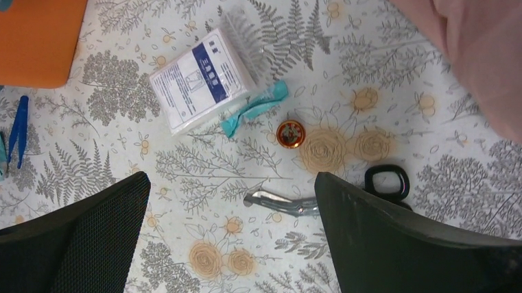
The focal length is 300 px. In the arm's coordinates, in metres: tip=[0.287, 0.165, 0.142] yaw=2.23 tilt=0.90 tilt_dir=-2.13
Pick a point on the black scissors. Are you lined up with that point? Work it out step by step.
Black scissors: pixel (296, 207)
Spot straight below the gripper: (294, 156)
Error right in the picture ≈ 0.003 m
Error up in the picture ≈ -0.048 m
Picture right, in the arm's axes = (cos(yaw), sin(yaw)) = (cos(2.23), sin(2.23)) = (-0.612, 0.790)
Picture up, in the arm's axes = (-sin(yaw), cos(yaw)) = (-0.790, -0.612)
Move = error right · picture right + error up · picture up = 0.003 · (-0.612, 0.790) + (-0.048) · (-0.790, -0.612) = (0.036, 0.032) m
Goal = tip + move = (0.287, 0.165) + (0.036, 0.032) = (0.323, 0.197) m
Distance to move = √(0.036² + 0.032²) = 0.048 m
Lined up (within 0.02 m)? 0.048 ≥ 0.02, so no
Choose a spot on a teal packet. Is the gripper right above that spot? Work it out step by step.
Teal packet: pixel (274, 94)
Spot straight below the gripper: (294, 156)
Error right in the picture ≈ -0.016 m
Error up in the picture ≈ 0.056 m
Picture right, in the arm's axes = (cos(yaw), sin(yaw)) = (cos(2.23), sin(2.23)) = (-0.612, 0.790)
Picture up, in the arm's axes = (-sin(yaw), cos(yaw)) = (-0.790, -0.612)
Move = error right · picture right + error up · picture up = -0.016 · (-0.612, 0.790) + 0.056 · (-0.790, -0.612) = (-0.034, -0.047) m
Goal = tip + move = (0.287, 0.165) + (-0.034, -0.047) = (0.253, 0.118) m
Distance to move = √((-0.034)² + (-0.047)²) = 0.058 m
Lined up (within 0.02 m)? 0.058 ≥ 0.02, so no
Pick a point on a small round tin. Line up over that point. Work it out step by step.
Small round tin: pixel (290, 134)
Spot straight below the gripper: (294, 156)
Error right in the picture ≈ -0.001 m
Error up in the picture ≈ 0.020 m
Picture right, in the arm's axes = (cos(yaw), sin(yaw)) = (cos(2.23), sin(2.23)) = (-0.612, 0.790)
Picture up, in the arm's axes = (-sin(yaw), cos(yaw)) = (-0.790, -0.612)
Move = error right · picture right + error up · picture up = -0.001 · (-0.612, 0.790) + 0.020 · (-0.790, -0.612) = (-0.015, -0.013) m
Goal = tip + move = (0.287, 0.165) + (-0.015, -0.013) = (0.272, 0.152) m
Distance to move = √((-0.015)² + (-0.013)²) = 0.01985 m
Lined up before the move (within 0.02 m)? 0.01985 < 0.02, so yes
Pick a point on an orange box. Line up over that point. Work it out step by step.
Orange box: pixel (9, 47)
Spot straight below the gripper: (294, 156)
Error right in the picture ≈ -0.280 m
Error up in the picture ≈ 0.113 m
Picture right, in the arm's axes = (cos(yaw), sin(yaw)) = (cos(2.23), sin(2.23)) = (-0.612, 0.790)
Picture up, in the arm's axes = (-sin(yaw), cos(yaw)) = (-0.790, -0.612)
Move = error right · picture right + error up · picture up = -0.280 · (-0.612, 0.790) + 0.113 · (-0.790, -0.612) = (0.082, -0.290) m
Goal = tip + move = (0.287, 0.165) + (0.082, -0.290) = (0.369, -0.125) m
Distance to move = √(0.082² + (-0.290)²) = 0.301 m
Lined up before the move (within 0.02 m)? 0.301 ≥ 0.02, so no
